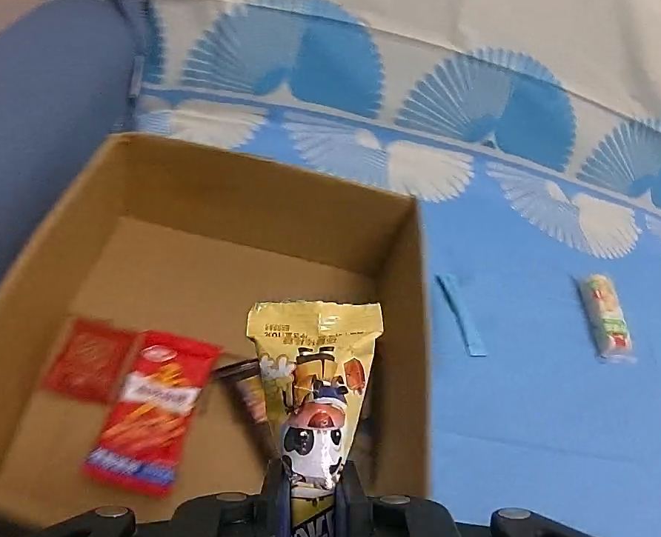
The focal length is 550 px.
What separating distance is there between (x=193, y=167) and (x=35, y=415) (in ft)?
0.825

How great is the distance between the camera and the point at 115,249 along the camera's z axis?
1.588 feet

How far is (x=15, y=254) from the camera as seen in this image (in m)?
0.382

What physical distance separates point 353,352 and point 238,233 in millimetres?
390

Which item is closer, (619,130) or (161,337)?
(161,337)

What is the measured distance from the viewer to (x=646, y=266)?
28.52 inches

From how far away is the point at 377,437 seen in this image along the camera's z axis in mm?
389

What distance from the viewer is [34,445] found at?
1.091 ft

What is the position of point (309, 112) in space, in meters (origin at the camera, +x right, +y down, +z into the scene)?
(-0.028, -0.216, 0.742)

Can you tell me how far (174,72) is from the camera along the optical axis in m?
0.689

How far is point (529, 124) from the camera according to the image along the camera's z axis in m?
0.746

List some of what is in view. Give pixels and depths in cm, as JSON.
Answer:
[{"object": "dark wrapper", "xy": [246, 396], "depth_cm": 39.2}, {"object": "red snack bag", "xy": [150, 415], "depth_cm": 36.6}, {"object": "open cardboard box", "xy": [209, 192], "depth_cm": 49.4}, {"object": "flat red packet", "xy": [87, 367], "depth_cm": 38.0}, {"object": "blue fan-print cloth", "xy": [550, 437], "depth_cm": 47.7}, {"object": "green-and-white snack", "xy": [609, 318], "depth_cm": 58.5}]

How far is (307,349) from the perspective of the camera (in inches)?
5.75

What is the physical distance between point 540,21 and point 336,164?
0.351 meters

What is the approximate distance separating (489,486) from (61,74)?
0.570 metres

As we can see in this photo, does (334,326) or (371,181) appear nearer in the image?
(334,326)

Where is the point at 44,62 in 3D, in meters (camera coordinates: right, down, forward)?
(-0.292, -0.224, 0.493)

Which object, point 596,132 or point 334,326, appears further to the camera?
point 596,132
